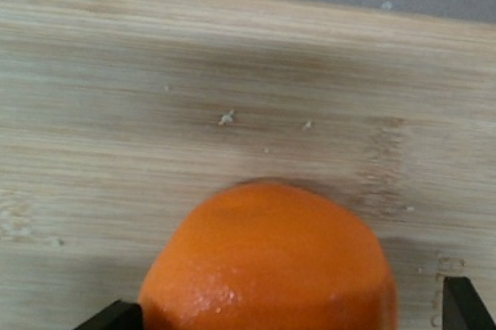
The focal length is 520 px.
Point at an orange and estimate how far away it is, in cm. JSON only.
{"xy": [269, 294], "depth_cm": 13.0}
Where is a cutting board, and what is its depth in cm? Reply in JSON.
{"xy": [73, 108], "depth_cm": 16.6}
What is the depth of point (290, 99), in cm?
17.1
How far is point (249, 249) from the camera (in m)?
0.137
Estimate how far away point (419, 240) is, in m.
0.184
